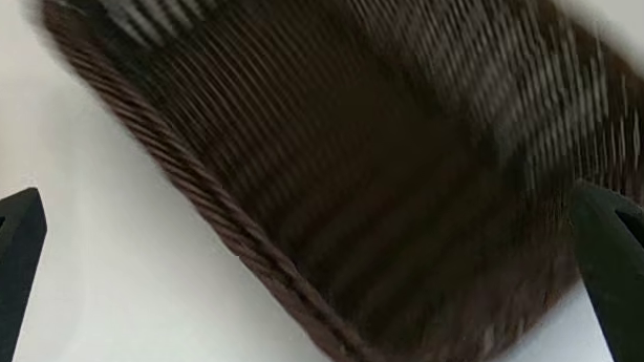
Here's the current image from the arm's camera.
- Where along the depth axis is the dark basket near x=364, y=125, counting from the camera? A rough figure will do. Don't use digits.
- forty-two centimetres
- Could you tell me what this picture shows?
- It shows a slightly blurry, dark brown basket with a woven look on a white surface, with dark gripper fingers at the left and right edges.
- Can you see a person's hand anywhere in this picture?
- No, there isn't one.
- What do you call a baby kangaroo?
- A joey.
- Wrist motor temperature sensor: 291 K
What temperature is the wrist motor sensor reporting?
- The wrist motor sensor is reporting 291 K.
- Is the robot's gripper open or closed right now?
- The gripper is open, with its two fingers far apart.
